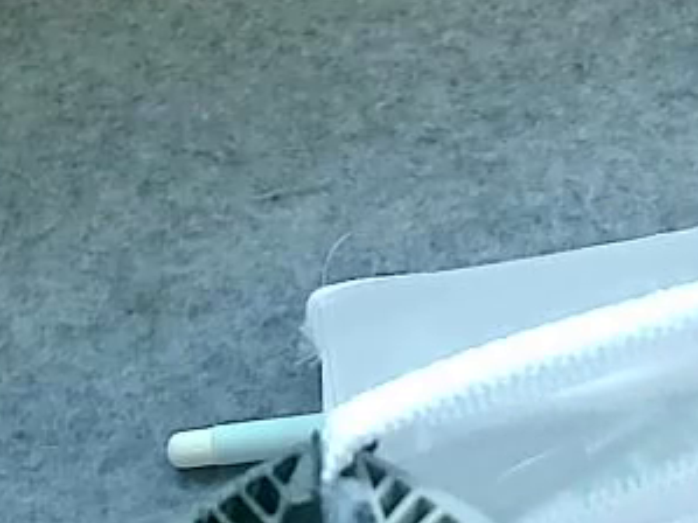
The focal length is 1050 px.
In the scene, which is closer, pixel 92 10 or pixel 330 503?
pixel 330 503

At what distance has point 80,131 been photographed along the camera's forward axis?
0.361 metres

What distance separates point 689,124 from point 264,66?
0.146 m

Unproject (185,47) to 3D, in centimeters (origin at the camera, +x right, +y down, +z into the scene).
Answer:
(-5.8, -7.6, 38.1)

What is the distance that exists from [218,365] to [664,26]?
0.201 meters

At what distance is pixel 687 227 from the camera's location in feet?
1.073

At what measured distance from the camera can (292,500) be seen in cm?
12.2

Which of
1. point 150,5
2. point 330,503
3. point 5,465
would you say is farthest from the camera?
point 150,5

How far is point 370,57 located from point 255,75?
0.133 feet

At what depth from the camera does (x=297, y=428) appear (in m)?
0.297

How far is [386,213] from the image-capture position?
33.2 centimetres

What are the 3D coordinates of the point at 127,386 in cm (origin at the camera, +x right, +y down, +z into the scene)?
(-6.4, 3.6, 30.1)

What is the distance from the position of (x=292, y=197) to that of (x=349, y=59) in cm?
6.4

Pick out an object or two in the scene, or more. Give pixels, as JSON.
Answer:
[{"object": "zip", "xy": [638, 344]}]

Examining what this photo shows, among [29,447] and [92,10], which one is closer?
[29,447]

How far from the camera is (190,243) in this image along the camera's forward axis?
32.9 cm

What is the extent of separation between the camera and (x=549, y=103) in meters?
0.357

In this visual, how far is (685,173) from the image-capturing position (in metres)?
0.340
